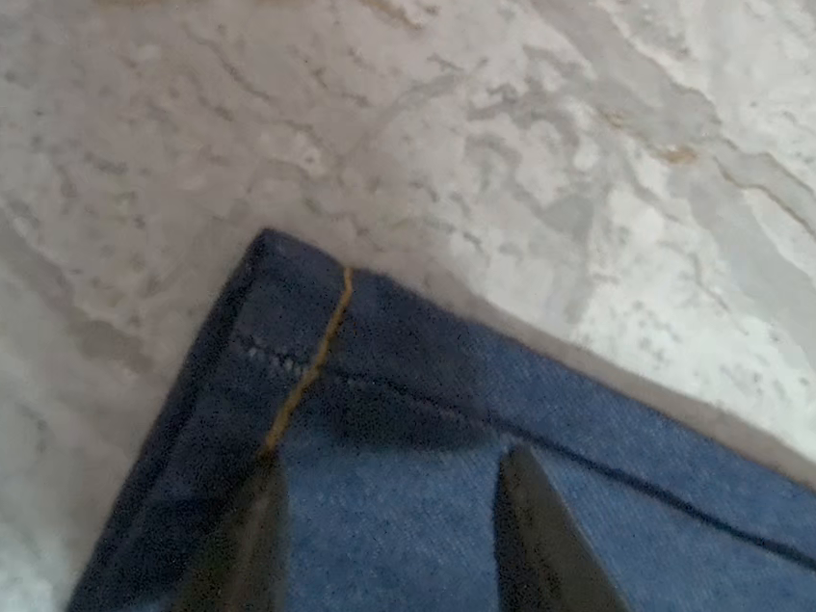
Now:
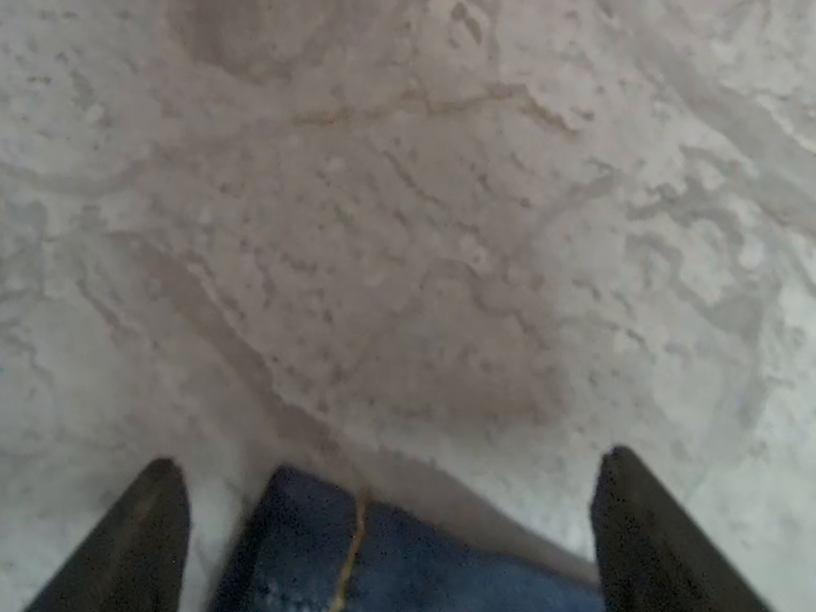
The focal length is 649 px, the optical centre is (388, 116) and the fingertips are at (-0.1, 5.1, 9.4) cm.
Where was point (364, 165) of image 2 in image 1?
[183, 54]
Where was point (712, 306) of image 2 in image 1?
[546, 206]
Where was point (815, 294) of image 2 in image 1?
[641, 195]
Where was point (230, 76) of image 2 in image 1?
out of view
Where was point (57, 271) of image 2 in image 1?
out of view
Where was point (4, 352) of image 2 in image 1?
out of view
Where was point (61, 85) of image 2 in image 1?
out of view
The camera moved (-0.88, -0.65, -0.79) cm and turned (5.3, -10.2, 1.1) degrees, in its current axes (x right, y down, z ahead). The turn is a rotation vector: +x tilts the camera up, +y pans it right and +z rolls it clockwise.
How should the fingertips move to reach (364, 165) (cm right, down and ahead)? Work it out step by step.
Same point in image 1: (183, 54)
Lens distortion: small
Corrected for the turn = (183, 54) rotated by (-5.3, 10.2, -1.1) degrees = (305, 118)
Parallax in x = 305 − 364 = -59 px
Pixels from centre = 305 − 388 = -83 px
Depth = (focal length × move right − pixels from centre × move ahead) ÷ parallax = (649 × (-0.88) − (-83) × (-0.79)) ÷ (-59) = (-571.12 − 65.57) ÷ (-59) = -636.69 ÷ (-59) = 10.8 cm
Right of the camera = (x − centre x) × depth ÷ focal length = (364 − 388) × 10.8 ÷ 649 = -0.4 cm
Down from the camera = (y − centre y) × depth ÷ focal length = (165 − 116) × 10.8 ÷ 649 = 0.8 cm
From the fingertips = (right, down, depth) − fingertips = (-0.4, 0.8, 10.8) − (-0.1, 5.1, 9.4) = (-0.3, -4.3, 1.4) cm
Would closing now pinch that exact spot? no
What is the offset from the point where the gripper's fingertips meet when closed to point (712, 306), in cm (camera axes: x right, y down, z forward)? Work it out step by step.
Same point in image 1: (546, 206)
Lens distortion: small, but non-square pixels can throw off triangulation
Depth by eye ≈ 11.0 cm
Right of the camera ≈ 5.5 cm
Down from the camera ≈ 3.0 cm
From the fingertips = (right, down, depth) − fingertips = (5.5, 3.0, 11.0) − (-0.1, 5.1, 9.4) = (5.6, -2.1, 1.6) cm
Would closing now pinch that exact spot? no
